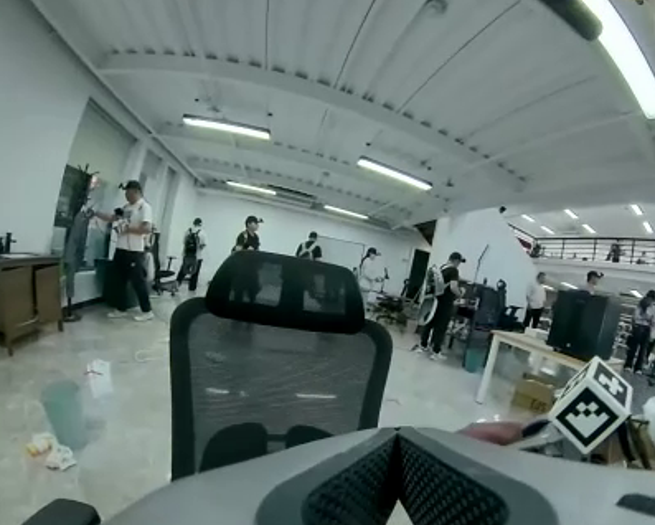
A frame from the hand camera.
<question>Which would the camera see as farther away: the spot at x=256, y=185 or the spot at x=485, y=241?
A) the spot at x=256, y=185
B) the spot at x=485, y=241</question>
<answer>A)</answer>
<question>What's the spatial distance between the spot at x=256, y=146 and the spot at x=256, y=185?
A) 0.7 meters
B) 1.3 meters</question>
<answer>B)</answer>
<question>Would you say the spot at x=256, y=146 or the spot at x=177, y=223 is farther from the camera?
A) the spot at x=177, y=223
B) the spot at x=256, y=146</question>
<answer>A)</answer>
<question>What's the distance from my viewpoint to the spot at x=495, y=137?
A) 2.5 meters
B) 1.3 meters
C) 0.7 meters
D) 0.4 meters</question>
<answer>A)</answer>
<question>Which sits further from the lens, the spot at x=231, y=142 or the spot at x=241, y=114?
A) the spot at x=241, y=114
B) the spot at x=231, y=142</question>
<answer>B)</answer>
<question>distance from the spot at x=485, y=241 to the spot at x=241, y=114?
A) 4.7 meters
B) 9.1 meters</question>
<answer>A)</answer>
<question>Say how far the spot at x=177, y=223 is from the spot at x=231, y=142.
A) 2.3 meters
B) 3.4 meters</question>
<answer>A)</answer>
